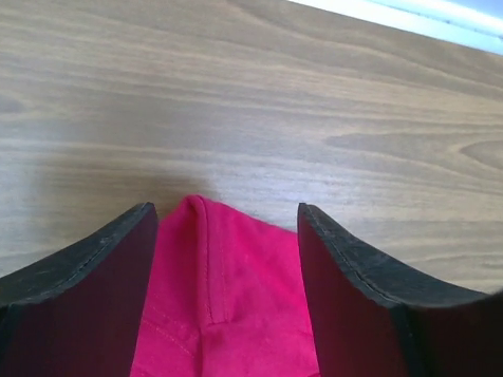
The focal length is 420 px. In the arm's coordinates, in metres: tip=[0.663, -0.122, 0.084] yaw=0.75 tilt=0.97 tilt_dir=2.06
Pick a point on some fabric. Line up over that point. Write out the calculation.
Fabric: at (226, 345)
Spot straight below the gripper: (199, 205)
Error right in the picture ~ 0.015 m
Error up in the picture ~ -0.067 m
Picture right, in the arm's axes = (cos(yaw), sin(yaw)) = (cos(0.75), sin(0.75)) = (0.732, 0.682)
Picture up, in the arm's axes = (-sin(yaw), cos(yaw)) = (-0.682, 0.732)
Move = error right * picture right + error up * picture up = 0.015 * (0.732, 0.682) + (-0.067) * (-0.682, 0.732) = (0.057, -0.039) m
Target = tip + move = (0.663, -0.122) + (0.057, -0.039) = (0.720, -0.161) m
Length of the move = sqrt(0.057**2 + (-0.039)**2) = 0.069 m
Lined up already (within 0.02 m)? 0.069 >= 0.02, so no
